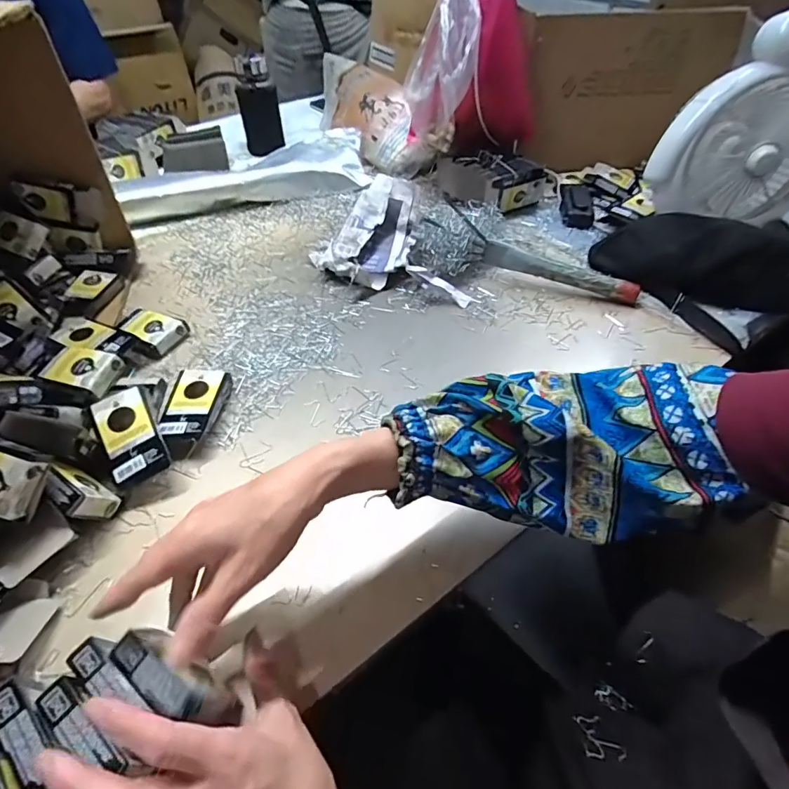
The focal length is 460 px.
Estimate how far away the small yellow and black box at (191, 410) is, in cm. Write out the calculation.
Edge pixels: (217, 370), (172, 459)
Real size: about 10.6 cm
Apparent size = sqrt((217 - 172)^2 + (459 - 370)^2) = 100 px
Distance = focal length * real size / apparent size = 460 * 10.6 / 100 = 48.8 cm
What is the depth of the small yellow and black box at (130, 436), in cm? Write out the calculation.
Edge pixels: (111, 393), (146, 479)
Real size: about 8.9 cm
Apparent size = sqrt((146 - 111)^2 + (479 - 393)^2) = 93 px
Distance = focal length * real size / apparent size = 460 * 8.9 / 93 = 44.0 cm
